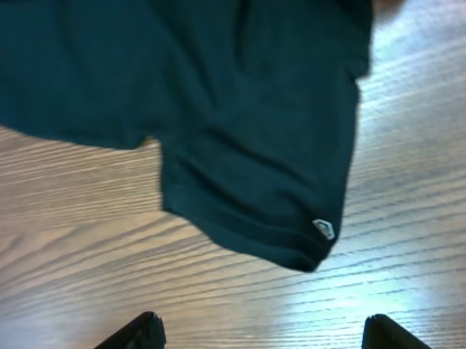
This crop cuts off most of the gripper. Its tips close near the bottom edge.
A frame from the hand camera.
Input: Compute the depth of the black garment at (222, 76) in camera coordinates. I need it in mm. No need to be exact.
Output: 256
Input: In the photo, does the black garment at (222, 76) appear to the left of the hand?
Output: Yes.
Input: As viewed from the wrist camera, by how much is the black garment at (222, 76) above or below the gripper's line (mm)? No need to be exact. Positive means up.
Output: +44
